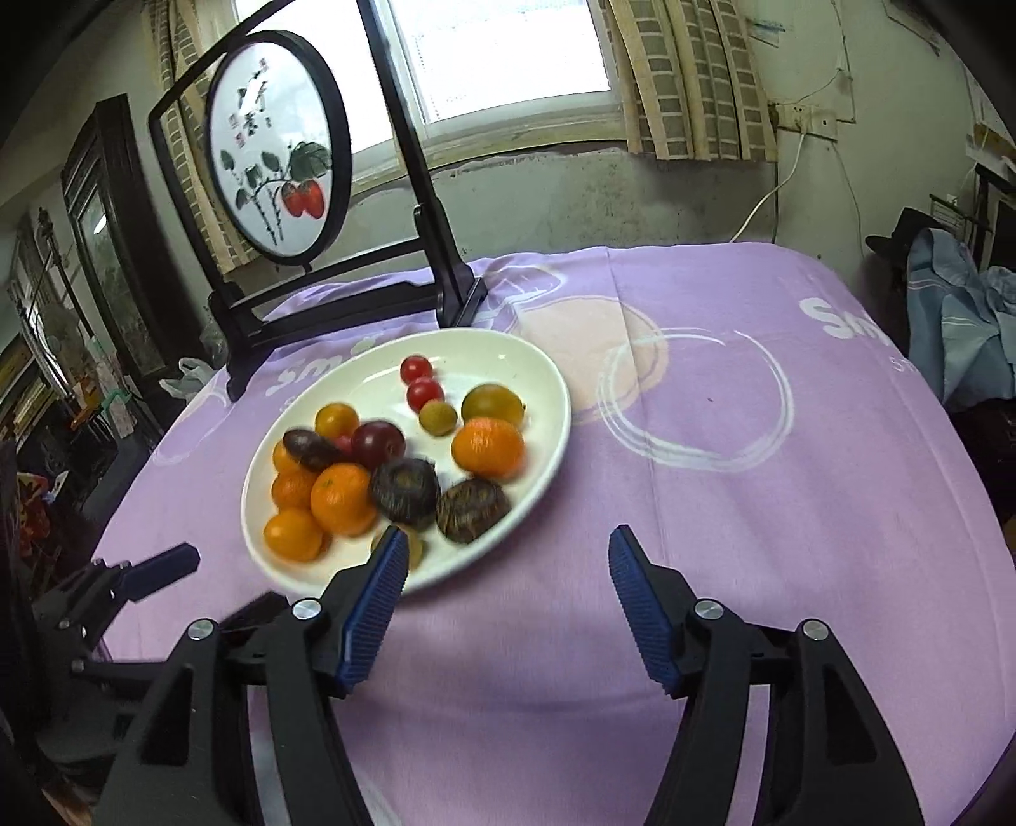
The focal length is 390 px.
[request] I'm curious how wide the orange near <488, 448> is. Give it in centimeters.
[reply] Approx. 4.2 centimeters
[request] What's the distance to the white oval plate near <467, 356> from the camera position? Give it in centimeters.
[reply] Approx. 33.3 centimeters
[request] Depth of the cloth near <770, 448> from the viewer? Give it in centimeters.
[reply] Approx. 20.8 centimeters
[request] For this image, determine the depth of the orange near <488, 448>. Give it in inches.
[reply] Approx. 8.7 inches
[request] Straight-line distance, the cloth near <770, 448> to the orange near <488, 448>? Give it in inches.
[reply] Approx. 7.0 inches
